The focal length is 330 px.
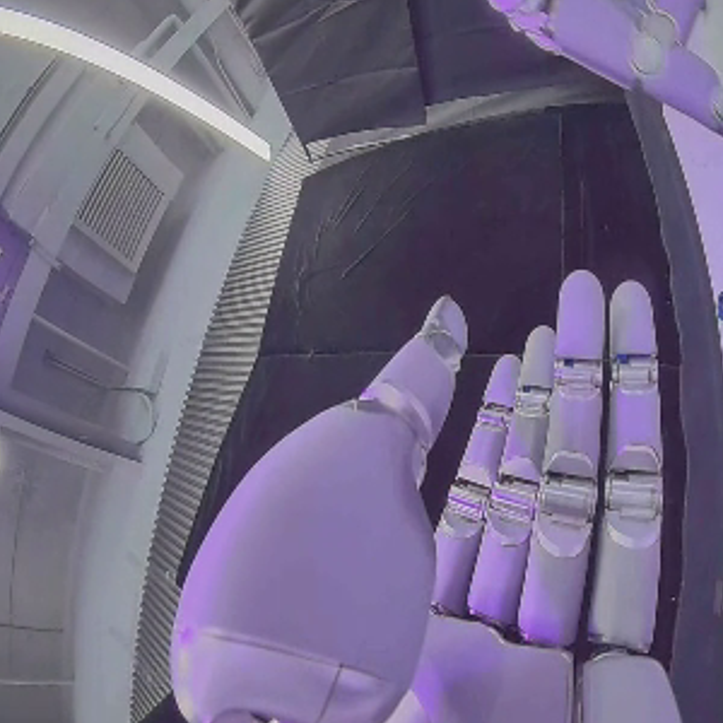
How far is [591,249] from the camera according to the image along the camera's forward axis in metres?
0.635

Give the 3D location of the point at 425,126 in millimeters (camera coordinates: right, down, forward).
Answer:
(234, -764, 1204)

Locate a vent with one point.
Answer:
(119, 206)

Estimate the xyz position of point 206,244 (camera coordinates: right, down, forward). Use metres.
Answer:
(-0.946, -0.586, 1.881)

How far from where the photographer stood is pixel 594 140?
71.8 centimetres

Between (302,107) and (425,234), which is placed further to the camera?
(302,107)

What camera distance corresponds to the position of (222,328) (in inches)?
59.00

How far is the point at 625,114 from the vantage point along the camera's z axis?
68.1 centimetres

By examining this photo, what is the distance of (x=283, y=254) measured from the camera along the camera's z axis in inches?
55.43

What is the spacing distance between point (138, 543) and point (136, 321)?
108.1 cm

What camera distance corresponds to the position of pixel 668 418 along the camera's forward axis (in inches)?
17.40

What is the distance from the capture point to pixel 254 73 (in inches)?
94.93

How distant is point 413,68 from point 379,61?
0.412 feet

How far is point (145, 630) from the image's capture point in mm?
1071

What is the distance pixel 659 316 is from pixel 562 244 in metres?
0.269

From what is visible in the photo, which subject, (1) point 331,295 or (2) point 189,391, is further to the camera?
(2) point 189,391

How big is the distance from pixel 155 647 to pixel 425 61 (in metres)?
2.138

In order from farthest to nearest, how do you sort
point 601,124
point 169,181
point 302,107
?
point 169,181 → point 302,107 → point 601,124
